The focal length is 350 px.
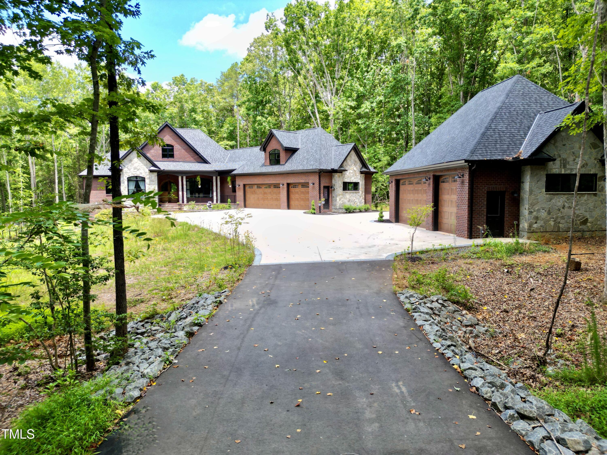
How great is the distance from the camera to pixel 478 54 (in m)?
29.8

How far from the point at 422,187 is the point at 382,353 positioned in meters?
14.9

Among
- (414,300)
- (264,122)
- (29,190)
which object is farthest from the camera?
(264,122)

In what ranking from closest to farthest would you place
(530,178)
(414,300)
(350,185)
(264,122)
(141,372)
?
(141,372)
(414,300)
(530,178)
(350,185)
(264,122)

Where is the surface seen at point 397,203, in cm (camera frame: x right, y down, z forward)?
(582, -145, 2170)

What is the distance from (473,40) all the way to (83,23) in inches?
1303

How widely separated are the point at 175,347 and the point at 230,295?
2.57 m

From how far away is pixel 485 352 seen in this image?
211 inches

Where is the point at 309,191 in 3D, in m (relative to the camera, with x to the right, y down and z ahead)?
(0.46, -3.01, 29.33)

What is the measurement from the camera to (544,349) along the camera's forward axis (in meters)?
5.20

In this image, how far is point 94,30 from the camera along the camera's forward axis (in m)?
3.93

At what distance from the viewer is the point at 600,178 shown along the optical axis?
14234 mm

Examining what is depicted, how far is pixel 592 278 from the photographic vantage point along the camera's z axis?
327 inches

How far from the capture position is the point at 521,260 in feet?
32.9

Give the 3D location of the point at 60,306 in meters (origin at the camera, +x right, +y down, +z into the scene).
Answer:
(-5.26, 1.72, 7.62)

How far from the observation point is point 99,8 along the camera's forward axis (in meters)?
4.10

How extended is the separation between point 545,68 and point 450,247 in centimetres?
2102

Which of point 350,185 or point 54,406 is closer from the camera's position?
point 54,406

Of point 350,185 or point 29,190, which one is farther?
point 350,185

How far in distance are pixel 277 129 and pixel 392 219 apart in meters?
21.5

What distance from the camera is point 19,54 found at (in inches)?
153

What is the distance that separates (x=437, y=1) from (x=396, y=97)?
8181mm

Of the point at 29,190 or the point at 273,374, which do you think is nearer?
the point at 273,374
